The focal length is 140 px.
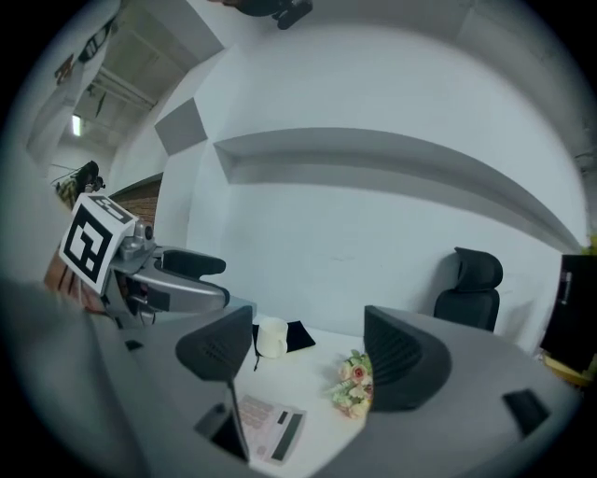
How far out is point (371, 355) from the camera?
63 mm

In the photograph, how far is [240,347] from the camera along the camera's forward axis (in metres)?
0.070

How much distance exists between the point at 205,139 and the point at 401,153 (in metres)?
0.830

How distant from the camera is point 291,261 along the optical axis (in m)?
0.584

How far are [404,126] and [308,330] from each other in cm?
81.3

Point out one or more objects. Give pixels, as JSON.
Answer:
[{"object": "calculator", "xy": [270, 426]}]

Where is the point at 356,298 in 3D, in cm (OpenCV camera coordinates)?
(21.9, 24.6, 52.0)

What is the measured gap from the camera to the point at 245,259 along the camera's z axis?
63.4cm

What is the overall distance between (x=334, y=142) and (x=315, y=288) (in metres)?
0.585

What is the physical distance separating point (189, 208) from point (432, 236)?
1.003 metres

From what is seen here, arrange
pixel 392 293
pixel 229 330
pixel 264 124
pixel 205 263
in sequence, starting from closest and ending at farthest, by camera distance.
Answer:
pixel 229 330, pixel 205 263, pixel 264 124, pixel 392 293

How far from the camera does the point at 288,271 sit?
585 millimetres

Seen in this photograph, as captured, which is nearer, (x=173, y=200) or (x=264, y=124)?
(x=264, y=124)

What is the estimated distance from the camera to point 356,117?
0.367 meters

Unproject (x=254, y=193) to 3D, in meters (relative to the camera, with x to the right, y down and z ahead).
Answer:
(-0.228, -0.206, 0.630)

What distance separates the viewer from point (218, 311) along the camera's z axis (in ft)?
0.233

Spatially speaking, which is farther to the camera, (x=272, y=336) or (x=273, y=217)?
(x=273, y=217)

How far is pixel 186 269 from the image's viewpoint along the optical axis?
17.4 centimetres
